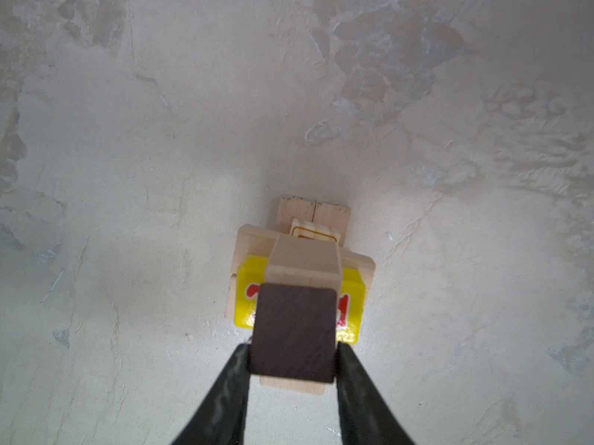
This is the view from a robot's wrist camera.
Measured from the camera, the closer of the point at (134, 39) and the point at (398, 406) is the point at (134, 39).
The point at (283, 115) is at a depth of 7.0in.
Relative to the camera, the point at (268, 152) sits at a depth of 7.2in.
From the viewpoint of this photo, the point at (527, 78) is 6.4in away.
